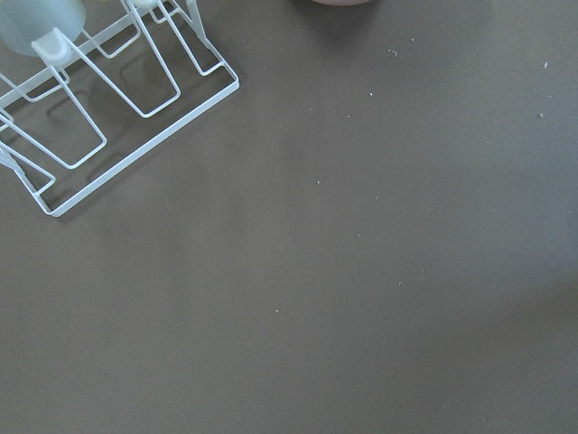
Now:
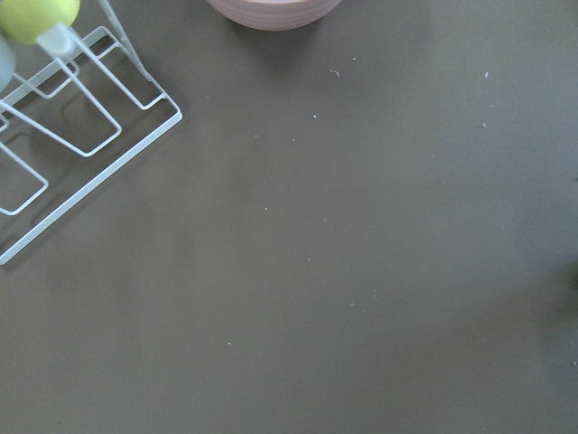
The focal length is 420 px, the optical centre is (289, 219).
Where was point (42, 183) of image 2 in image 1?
[101, 140]
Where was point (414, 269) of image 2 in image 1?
[461, 253]
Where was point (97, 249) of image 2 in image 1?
[149, 209]
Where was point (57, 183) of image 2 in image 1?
[114, 142]
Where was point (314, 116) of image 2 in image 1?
[371, 94]
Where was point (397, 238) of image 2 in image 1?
[447, 220]
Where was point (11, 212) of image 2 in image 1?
[69, 166]
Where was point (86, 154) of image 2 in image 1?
[144, 114]
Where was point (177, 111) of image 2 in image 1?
[235, 80]
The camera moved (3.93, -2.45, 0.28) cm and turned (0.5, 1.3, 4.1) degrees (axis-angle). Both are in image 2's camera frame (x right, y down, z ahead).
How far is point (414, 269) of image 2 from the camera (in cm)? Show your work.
Same point in image 1: (461, 253)
Lens distortion: small
With the camera's turn undone = (461, 253) rotated by (-0.5, -1.3, -4.1) degrees = (452, 244)
Parallax in x = 452 - 414 = 38 px
Pixels from centre = 452 - 289 = 163 px
Depth = (focal length * move right - pixels from centre * move ahead) / parallax = (420 * 3.93 - 163 * 0.28) / 38 = (1650.6 - 45.64) / 38 = 1604.96 / 38 = 42.2 cm
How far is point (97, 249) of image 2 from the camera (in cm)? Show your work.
Same point in image 1: (149, 209)
Lens distortion: small
With the camera's turn undone = (149, 209) rotated by (-0.5, -1.3, -4.1) degrees = (138, 223)
Parallax in x = 138 - 97 = 41 px
Pixels from centre = 138 - 289 = -151 px
Depth = (focal length * move right - pixels from centre * move ahead) / parallax = (420 * 3.93 - (-151) * 0.28) / 41 = (1650.6 - (-42.28)) / 41 = 1692.88 / 41 = 41.3 cm
